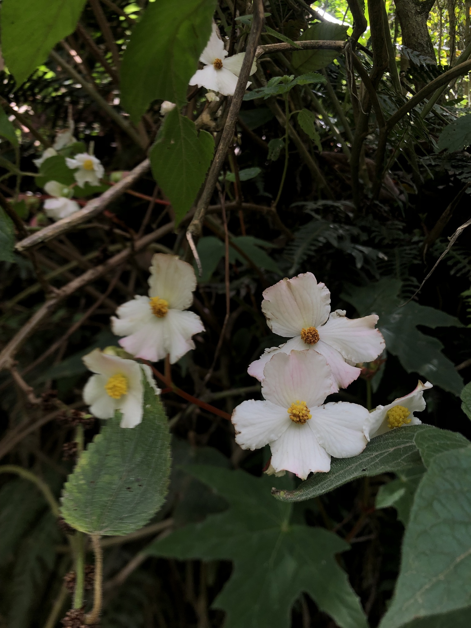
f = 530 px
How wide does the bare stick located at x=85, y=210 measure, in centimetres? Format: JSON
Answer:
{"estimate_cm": 0.7}
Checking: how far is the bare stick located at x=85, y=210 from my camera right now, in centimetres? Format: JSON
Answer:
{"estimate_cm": 31.1}
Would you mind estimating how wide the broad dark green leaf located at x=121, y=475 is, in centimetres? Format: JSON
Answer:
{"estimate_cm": 3.9}
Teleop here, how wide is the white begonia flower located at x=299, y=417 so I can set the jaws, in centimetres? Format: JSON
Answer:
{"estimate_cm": 4.8}
